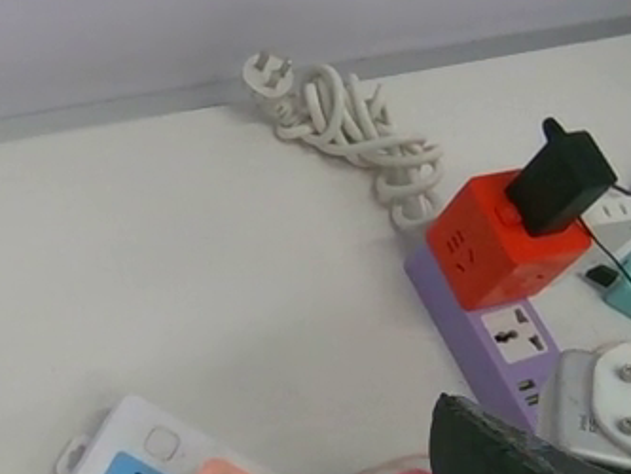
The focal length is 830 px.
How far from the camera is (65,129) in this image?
0.486 metres

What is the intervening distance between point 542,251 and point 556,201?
0.030 meters

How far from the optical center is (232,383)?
0.436m

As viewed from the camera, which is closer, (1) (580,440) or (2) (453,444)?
(2) (453,444)

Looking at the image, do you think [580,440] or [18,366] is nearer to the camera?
[580,440]

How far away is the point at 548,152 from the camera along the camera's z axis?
17.14 inches

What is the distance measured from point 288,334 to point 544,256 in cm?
14.9

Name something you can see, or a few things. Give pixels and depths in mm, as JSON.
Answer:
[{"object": "red cube", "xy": [501, 239], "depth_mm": 450}]

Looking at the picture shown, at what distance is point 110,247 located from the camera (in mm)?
449

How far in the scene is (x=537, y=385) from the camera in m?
0.484

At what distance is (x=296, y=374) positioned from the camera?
0.456 metres

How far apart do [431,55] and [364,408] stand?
318 mm

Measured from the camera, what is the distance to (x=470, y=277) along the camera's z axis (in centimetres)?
47.5

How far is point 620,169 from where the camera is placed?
66.3 cm

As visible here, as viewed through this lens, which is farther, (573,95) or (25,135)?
(573,95)

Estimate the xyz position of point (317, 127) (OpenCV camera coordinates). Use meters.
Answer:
(-0.008, -0.073, 0.531)

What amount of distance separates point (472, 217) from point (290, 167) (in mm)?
132

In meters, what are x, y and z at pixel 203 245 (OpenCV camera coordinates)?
(-0.076, 0.004, 0.474)
